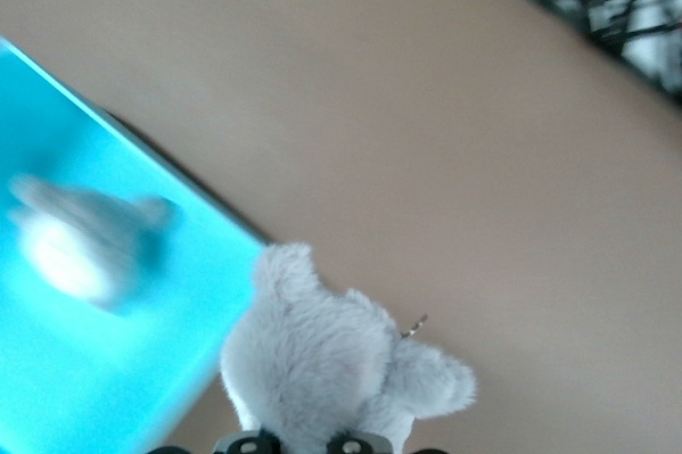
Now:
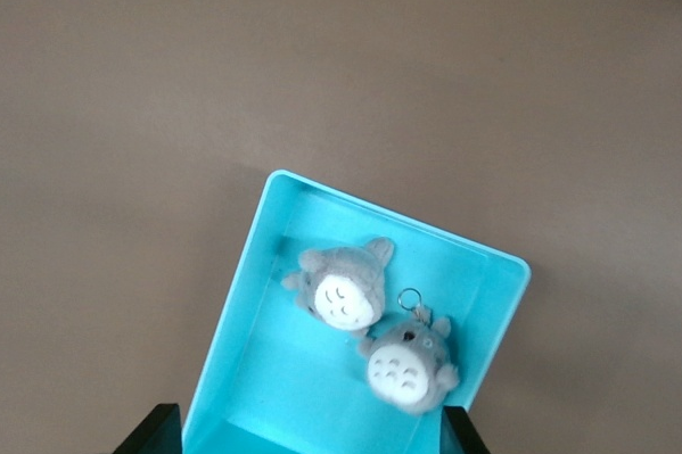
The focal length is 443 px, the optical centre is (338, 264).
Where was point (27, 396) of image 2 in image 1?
out of view
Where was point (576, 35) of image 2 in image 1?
[444, 43]
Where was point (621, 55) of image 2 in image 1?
[483, 82]
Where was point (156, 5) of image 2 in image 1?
out of view
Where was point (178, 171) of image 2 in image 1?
out of view
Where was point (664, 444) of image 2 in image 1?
out of view
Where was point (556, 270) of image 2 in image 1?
hidden
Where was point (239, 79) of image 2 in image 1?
out of view
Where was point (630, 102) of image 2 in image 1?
[478, 137]
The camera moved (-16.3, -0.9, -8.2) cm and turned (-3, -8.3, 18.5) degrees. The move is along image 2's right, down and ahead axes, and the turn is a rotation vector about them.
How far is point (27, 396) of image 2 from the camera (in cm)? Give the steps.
In image 1: out of view, so can't triangulate
Depth ≈ 56.7 cm
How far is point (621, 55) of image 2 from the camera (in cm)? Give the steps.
In image 1: (483, 82)
Lens distortion: small
Corrected for the turn = (483, 82) rotated by (3, 8.3, -18.5) degrees = (486, -6)
Disparity in x = 486 − 621 = -135 px
Pixels from centre = 486 − 338 = 148 px
Depth = (focal length × move right − pixels from centre × move ahead) / disparity = (443 × (-16.3) − 148 × (-8.2)) / (-135) = (-7220.9 − (-1213.6)) / (-135) = -6007.3 / (-135) = 44.5 cm
